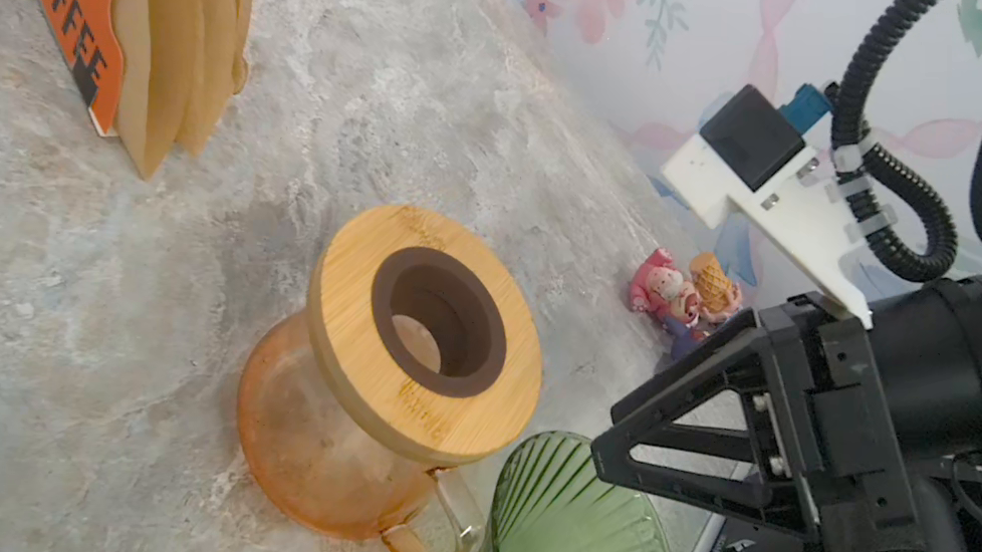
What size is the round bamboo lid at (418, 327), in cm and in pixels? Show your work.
Physical size: about 9.7 cm
Edges: (350, 220), (496, 451)
Size in pixels = sqrt((496 - 350)^2 + (451 - 220)^2) = 273 px
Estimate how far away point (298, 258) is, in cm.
36.1
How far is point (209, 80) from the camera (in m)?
0.324
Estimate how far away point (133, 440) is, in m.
0.270
